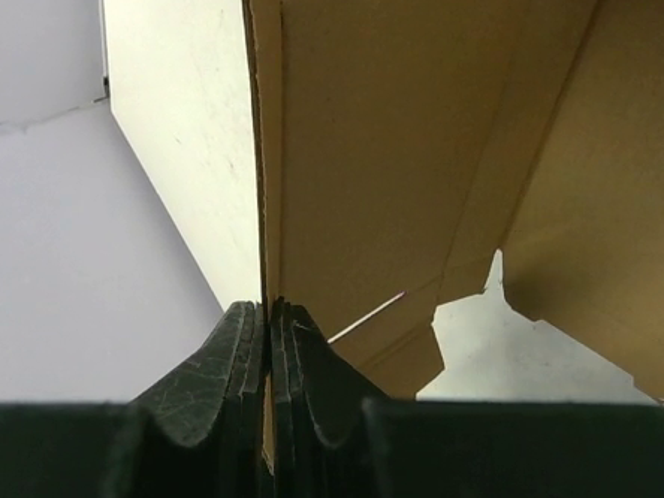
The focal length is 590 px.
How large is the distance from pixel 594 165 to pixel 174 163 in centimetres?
54.1

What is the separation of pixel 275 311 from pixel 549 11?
11.3cm

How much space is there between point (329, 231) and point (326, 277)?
1.6 centimetres

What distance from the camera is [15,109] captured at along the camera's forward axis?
76.2cm

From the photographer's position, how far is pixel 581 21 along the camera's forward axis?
0.180 metres

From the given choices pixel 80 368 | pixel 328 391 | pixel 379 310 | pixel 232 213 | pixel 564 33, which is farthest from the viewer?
pixel 80 368

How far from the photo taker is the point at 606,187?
0.208 m

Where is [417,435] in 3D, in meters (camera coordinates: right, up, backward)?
(0.004, -0.010, -0.032)

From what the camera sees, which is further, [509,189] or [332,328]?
[509,189]

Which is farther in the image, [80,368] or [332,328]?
[80,368]

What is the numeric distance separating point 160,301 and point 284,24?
2.363ft

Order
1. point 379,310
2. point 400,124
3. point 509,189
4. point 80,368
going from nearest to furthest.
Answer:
point 400,124
point 379,310
point 509,189
point 80,368

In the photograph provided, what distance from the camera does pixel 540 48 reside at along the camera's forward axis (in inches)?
6.85

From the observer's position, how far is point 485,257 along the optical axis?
245 millimetres

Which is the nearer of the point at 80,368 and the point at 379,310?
the point at 379,310

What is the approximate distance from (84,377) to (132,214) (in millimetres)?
231

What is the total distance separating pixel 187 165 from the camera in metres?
0.626

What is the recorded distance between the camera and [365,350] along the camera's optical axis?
0.210 m

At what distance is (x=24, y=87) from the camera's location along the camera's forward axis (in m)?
0.734

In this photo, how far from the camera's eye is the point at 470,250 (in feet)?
0.752

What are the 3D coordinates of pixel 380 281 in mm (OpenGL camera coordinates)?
(15, -10, -189)

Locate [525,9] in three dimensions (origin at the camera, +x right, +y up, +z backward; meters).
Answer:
(0.051, 0.063, -0.156)

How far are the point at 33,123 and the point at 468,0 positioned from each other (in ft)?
2.711
